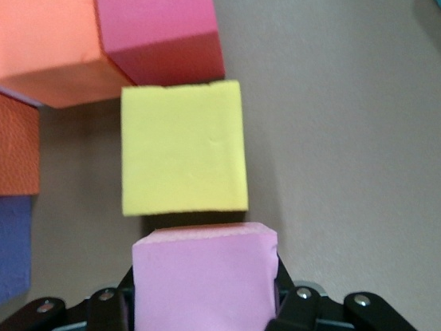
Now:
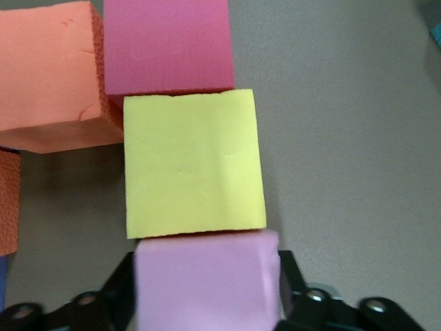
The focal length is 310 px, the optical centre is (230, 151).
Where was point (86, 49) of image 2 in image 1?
[86, 0]
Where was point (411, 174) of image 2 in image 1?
[399, 115]
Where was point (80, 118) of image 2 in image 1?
[83, 60]
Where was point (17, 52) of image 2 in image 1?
[28, 6]
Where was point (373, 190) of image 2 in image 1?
[361, 131]
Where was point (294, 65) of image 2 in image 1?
[283, 17]
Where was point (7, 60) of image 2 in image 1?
[20, 13]
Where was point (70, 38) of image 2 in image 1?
out of view
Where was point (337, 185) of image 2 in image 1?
[326, 127]
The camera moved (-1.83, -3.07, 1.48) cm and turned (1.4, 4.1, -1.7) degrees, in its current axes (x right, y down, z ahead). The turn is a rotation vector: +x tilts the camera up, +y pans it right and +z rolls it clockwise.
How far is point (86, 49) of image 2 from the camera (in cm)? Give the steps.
Same point in image 1: (86, 0)
Lens distortion: small
Without the rotation = (86, 0) rotated by (-1.4, -4.1, 1.7) degrees = (65, -1)
Disparity in y = -1 - 49 = -50 px
Pixels from centre = -1 - 151 = -152 px
Depth = (focal length * move down - pixels from centre * move ahead) / disparity = (310 * (-3.07) - (-152) * 1.48) / (-50) = (-951.7 - (-224.96)) / (-50) = -726.74 / (-50) = 14.5 cm
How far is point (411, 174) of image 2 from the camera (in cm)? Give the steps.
Same point in image 1: (399, 115)
Lens distortion: small
Without the rotation = (399, 115) rotated by (-1.4, -4.1, 1.7) degrees = (372, 128)
Disparity in y = 128 - 174 = -46 px
Pixels from centre = 128 - 151 = -23 px
Depth = (focal length * move down - pixels from centre * move ahead) / disparity = (310 * (-3.07) - (-23) * 1.48) / (-46) = (-951.7 - (-34.04)) / (-46) = -917.66 / (-46) = 19.9 cm
